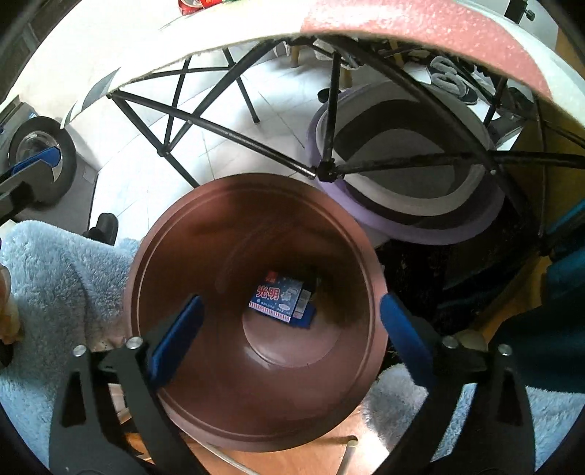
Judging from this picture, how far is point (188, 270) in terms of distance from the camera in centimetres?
27.7

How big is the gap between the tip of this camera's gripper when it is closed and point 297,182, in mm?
106

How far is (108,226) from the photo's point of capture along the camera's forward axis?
0.696 meters

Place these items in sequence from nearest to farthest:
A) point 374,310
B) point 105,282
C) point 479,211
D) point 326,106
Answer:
1. point 374,310
2. point 105,282
3. point 479,211
4. point 326,106

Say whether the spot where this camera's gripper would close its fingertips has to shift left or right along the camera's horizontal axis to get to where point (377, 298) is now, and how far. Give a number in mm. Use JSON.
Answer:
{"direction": "right", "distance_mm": 59}

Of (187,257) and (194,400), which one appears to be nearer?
(194,400)

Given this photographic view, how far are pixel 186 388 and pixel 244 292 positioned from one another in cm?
22.1

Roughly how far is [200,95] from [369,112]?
3.322ft

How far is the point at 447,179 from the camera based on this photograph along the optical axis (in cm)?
42.1

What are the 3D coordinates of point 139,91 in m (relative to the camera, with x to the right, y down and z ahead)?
(-0.825, -0.766, 0.807)

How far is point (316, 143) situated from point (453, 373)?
41.6cm

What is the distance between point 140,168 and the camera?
0.848 metres

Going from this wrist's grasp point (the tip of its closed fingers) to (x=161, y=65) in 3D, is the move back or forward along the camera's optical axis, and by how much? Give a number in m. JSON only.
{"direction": "back", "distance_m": 0.054}

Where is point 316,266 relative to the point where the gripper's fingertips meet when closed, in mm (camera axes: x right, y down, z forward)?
(37, 18, 244)

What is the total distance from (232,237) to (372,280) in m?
0.202

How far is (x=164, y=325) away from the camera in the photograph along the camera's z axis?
77 mm

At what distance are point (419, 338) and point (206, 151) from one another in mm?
859

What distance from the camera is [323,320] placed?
1.236ft

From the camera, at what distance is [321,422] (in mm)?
124

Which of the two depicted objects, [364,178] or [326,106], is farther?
[326,106]

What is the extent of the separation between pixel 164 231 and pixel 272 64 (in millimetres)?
1197

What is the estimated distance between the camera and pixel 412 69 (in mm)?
808

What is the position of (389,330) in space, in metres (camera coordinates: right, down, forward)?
(0.048, 0.047, 0.097)

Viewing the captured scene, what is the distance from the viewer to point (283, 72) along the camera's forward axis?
91.0 cm

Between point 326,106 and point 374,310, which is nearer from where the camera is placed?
point 374,310

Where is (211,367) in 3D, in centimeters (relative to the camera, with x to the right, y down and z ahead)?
(-12.6, 20.4, 28.6)

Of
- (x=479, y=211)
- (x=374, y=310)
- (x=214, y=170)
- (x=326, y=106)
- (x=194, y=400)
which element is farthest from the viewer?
(x=214, y=170)
